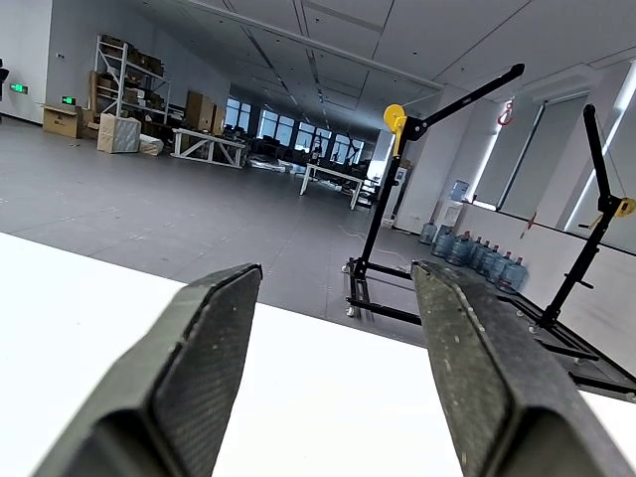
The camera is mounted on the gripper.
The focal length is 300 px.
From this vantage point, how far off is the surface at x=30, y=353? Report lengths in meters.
0.247 m.

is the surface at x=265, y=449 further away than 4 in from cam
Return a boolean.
True

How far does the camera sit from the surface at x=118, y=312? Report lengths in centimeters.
32.3 cm.

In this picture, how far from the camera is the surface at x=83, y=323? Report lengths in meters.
0.295 m.

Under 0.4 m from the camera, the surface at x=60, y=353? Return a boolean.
True

